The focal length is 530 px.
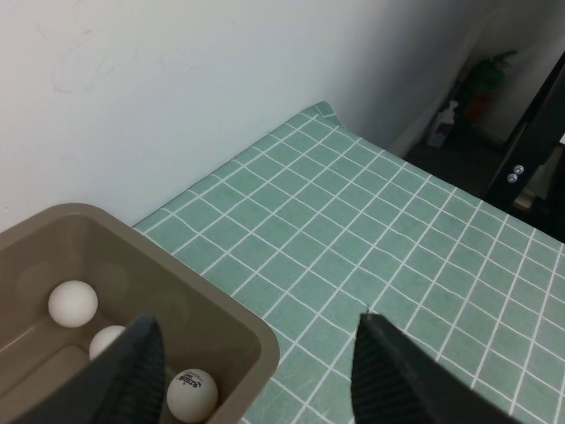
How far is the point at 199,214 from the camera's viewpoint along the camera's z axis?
0.612 meters

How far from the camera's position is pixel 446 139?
8.304 feet

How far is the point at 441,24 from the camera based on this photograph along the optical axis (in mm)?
1474

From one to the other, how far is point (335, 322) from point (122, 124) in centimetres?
28.4

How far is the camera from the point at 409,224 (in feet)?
2.310

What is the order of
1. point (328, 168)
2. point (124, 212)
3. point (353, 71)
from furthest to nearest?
point (353, 71), point (328, 168), point (124, 212)

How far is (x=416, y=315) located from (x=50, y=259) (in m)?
0.376

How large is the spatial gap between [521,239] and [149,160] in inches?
20.27

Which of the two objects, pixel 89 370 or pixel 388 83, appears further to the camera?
pixel 388 83

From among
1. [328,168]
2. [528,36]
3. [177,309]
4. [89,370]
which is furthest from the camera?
[528,36]

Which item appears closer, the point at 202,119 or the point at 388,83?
the point at 202,119

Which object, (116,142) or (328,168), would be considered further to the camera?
(328,168)

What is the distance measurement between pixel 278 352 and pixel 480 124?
232.4 centimetres

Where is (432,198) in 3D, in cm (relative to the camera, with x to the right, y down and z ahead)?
(21.1, -1.9, 76.8)

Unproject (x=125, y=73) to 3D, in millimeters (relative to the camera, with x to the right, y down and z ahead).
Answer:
(-130, -115, 437)

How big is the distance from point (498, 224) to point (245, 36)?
0.437m

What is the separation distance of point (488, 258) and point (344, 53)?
1.345 feet

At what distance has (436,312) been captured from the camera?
594mm

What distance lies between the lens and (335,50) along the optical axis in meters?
0.849

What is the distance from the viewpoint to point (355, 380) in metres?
0.117

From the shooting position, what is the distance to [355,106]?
1.135 meters

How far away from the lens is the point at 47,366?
423 millimetres

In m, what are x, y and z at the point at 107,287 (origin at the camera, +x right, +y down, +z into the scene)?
(-0.154, 0.066, 0.458)
